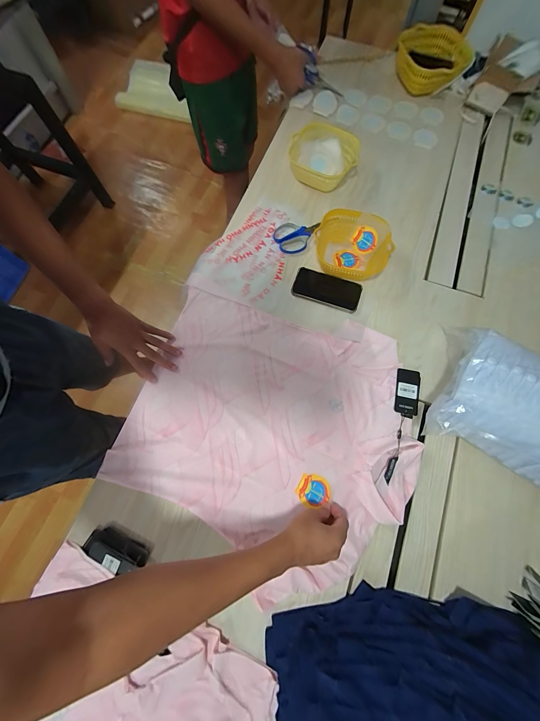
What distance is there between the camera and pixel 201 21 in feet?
2.388

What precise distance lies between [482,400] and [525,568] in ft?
1.150

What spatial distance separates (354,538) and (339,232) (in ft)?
2.273

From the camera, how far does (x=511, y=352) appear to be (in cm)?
47.3

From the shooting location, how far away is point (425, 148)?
795mm

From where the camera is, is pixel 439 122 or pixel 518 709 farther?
pixel 439 122

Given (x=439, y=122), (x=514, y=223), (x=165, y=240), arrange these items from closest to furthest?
1. (x=514, y=223)
2. (x=439, y=122)
3. (x=165, y=240)

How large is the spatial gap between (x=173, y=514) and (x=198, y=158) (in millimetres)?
2180

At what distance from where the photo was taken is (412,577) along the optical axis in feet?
1.636

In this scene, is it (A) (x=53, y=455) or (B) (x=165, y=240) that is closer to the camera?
(A) (x=53, y=455)

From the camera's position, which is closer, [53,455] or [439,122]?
[53,455]

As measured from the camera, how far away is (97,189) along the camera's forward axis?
1.549m

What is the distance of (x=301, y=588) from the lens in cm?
47.4

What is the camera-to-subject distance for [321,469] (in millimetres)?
547

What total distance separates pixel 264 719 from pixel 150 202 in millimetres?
2147

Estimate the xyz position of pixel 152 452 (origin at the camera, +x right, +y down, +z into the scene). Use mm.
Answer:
(-240, 187, 547)

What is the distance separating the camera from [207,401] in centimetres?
57.9

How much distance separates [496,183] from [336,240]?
49.8 cm

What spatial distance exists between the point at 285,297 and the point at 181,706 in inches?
30.22

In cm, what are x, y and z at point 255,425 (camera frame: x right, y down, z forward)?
(-3.0, 13.8, 56.9)

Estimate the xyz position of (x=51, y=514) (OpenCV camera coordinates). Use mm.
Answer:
(-924, 654, 1136)

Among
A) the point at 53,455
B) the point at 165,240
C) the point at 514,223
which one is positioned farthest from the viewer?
the point at 165,240

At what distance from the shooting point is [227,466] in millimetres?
544
